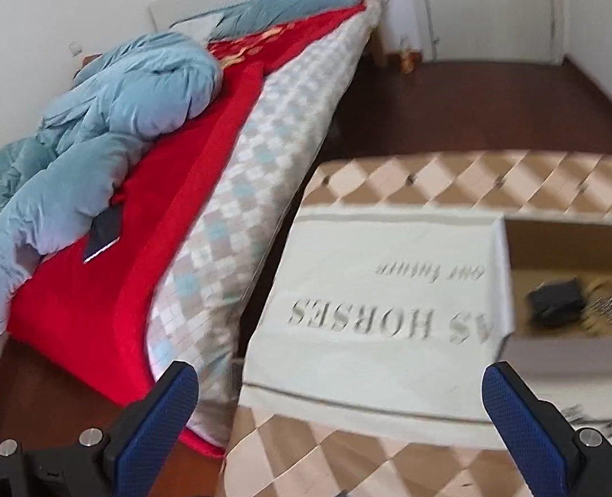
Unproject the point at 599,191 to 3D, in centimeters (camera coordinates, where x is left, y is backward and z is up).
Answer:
(-37.9, -32.6, 8.1)

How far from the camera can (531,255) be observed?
0.932ft

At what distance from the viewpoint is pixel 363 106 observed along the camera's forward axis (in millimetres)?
1599

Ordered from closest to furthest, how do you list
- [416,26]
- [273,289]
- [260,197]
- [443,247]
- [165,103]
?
[443,247] < [273,289] < [260,197] < [165,103] < [416,26]

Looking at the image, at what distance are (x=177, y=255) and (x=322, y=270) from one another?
18.9cm

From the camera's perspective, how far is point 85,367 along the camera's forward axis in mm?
465

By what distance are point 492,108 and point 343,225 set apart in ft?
4.41

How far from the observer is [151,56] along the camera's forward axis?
69.6 cm

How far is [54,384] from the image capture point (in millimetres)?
894

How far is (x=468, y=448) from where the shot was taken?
0.21 metres

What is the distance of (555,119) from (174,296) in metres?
1.59

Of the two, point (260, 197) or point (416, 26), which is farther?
point (416, 26)

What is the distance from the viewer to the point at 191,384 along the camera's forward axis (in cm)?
10.2

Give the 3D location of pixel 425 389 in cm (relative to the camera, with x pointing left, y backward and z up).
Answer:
(-9.8, -25.8, -11.7)

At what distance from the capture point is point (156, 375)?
37.2 centimetres

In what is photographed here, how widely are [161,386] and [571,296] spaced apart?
284 mm

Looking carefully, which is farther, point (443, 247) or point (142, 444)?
point (443, 247)

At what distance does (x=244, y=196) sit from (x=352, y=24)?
1.05 m

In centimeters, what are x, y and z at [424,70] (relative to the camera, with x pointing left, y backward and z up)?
(-67.7, -176.6, 106.8)

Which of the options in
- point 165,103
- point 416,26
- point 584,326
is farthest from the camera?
point 416,26

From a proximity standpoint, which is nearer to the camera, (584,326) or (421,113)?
(584,326)

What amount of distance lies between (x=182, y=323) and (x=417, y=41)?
2120 mm

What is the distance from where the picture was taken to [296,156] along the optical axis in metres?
0.60
